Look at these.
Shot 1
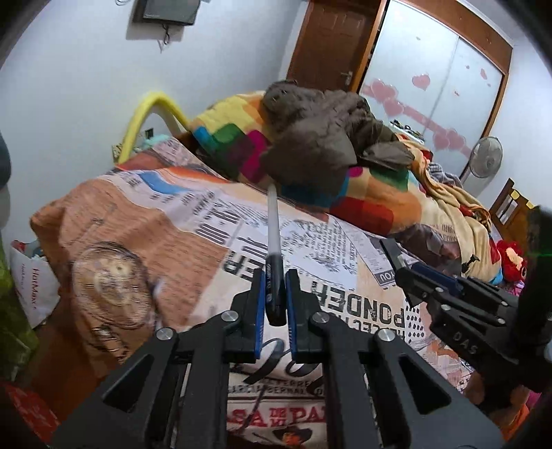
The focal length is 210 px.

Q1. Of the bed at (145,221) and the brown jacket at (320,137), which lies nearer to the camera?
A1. Closer: the bed

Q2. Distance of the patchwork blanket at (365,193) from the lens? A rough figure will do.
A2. It's about 515mm away.

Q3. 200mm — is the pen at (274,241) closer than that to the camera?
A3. Yep

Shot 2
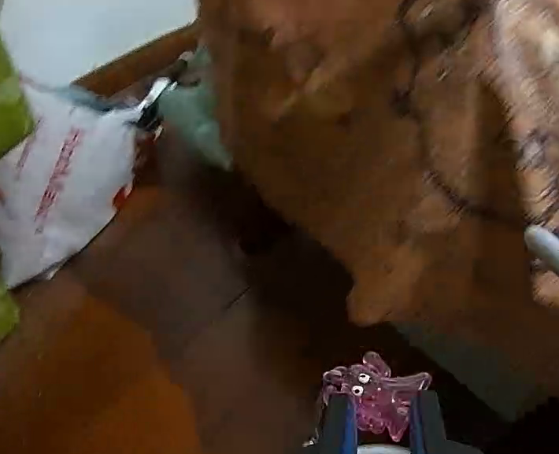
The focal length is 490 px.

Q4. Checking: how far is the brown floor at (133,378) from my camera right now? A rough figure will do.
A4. The camera is 642mm from the brown floor at (133,378).

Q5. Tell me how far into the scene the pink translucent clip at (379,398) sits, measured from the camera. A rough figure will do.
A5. 120mm or so.

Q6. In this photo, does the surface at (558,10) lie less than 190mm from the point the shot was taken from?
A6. Nope

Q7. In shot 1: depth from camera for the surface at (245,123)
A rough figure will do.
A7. It's roughly 650mm from the lens.

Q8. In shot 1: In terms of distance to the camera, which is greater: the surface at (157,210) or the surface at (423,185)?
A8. The more distant is the surface at (423,185).

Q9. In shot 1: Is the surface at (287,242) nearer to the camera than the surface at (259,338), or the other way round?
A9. The surface at (259,338), I think.

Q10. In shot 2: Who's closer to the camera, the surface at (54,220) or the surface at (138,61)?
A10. The surface at (54,220), I think.

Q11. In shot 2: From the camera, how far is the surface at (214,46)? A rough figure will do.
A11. 467mm.

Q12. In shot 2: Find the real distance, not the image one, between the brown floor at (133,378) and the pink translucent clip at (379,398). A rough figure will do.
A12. ~597mm

